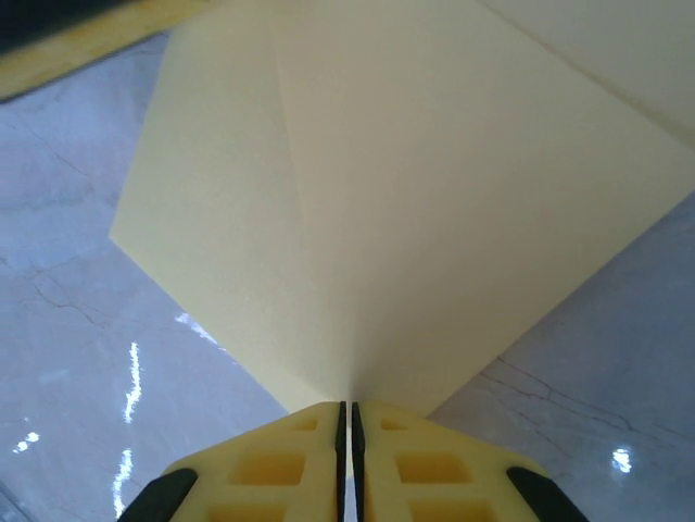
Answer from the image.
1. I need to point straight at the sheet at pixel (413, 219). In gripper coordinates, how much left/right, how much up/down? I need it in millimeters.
right by 12 millimeters and up by 44 millimeters
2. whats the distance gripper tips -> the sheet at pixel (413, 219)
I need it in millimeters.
47 millimeters
